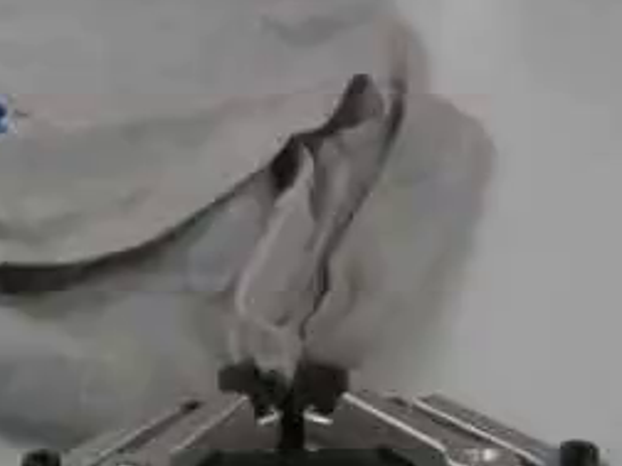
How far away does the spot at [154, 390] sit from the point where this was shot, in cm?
22.6
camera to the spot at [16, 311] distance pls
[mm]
253
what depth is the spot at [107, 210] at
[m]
0.288
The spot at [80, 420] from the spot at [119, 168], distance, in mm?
115
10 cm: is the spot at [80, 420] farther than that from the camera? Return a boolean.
True
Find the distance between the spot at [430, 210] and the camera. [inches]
12.5
